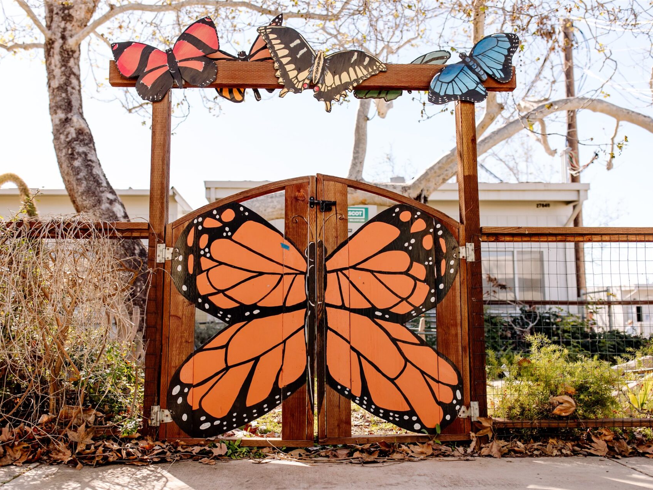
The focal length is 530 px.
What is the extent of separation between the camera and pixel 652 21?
330 inches

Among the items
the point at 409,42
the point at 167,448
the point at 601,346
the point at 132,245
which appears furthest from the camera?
the point at 409,42

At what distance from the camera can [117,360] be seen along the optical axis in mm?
3948

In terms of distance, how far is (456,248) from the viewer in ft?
12.7

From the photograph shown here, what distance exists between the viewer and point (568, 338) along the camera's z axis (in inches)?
304

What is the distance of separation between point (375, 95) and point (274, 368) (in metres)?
2.21

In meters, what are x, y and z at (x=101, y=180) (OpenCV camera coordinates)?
(-2.61, -0.75, 6.09)

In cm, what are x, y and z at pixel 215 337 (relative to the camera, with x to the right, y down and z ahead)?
(-76, 63, 358)

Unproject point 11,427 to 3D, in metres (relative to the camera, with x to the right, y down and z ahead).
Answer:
(-2.08, 1.20, 3.44)

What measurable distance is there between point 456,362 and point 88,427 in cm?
254

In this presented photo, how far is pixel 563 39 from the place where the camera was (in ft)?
32.6

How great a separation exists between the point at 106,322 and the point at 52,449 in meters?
0.84

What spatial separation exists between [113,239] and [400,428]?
8.39ft

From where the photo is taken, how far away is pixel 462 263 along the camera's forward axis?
386 cm

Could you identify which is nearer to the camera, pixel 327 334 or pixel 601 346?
pixel 327 334

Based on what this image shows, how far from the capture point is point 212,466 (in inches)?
127

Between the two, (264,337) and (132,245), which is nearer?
(264,337)

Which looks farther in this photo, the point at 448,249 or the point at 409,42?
the point at 409,42

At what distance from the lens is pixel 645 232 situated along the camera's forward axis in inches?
158

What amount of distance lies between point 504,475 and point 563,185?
914 centimetres

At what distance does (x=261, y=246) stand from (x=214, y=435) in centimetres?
132

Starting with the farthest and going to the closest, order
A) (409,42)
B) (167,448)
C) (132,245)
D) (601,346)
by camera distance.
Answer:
(409,42)
(601,346)
(132,245)
(167,448)

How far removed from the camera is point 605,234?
157 inches
